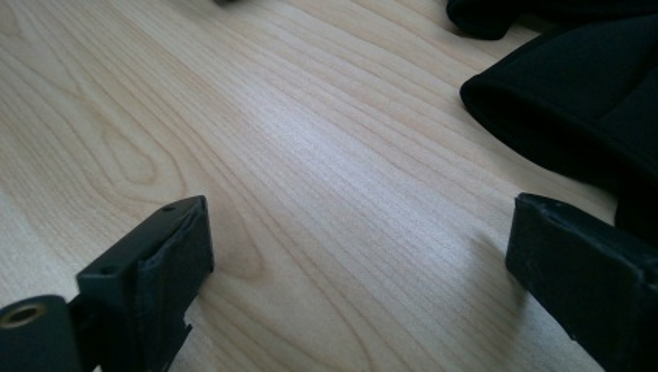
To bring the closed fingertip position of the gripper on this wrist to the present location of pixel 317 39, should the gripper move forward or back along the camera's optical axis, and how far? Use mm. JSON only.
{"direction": "forward", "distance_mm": 32}

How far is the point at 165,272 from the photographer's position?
2.41 inches

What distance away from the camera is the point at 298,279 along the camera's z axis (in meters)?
0.10

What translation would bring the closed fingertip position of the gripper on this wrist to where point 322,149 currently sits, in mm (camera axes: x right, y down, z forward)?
(-11, -19, 5)

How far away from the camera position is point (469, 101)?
0.402 feet

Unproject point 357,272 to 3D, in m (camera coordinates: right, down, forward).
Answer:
(0.008, 0.025, 0.097)

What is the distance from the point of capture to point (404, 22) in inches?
5.90

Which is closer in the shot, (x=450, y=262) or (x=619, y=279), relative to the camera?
(x=619, y=279)

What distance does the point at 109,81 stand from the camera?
133mm

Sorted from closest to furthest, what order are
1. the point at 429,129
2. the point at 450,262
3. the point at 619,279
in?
the point at 619,279, the point at 450,262, the point at 429,129

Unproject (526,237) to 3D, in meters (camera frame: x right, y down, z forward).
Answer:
(0.046, 0.012, 0.078)

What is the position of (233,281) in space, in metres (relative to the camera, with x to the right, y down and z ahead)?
(-0.027, 0.027, 0.096)

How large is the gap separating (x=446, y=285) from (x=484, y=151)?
0.05 meters

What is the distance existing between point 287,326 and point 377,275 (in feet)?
0.09

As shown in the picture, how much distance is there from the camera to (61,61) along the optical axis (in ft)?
0.46

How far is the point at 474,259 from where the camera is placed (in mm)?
99

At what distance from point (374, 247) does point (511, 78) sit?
7.2 cm

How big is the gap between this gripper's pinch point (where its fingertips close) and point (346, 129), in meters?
0.03

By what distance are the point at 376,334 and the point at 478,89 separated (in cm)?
8.8

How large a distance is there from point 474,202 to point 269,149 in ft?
0.23

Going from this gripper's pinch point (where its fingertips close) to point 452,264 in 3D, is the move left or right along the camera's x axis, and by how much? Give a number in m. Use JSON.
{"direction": "right", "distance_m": 0.027}

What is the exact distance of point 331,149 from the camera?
11.7cm

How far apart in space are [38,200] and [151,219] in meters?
0.07

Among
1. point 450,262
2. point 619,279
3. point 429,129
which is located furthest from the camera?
point 429,129

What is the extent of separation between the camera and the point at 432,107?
0.13 metres

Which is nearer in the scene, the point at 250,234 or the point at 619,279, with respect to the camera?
the point at 619,279
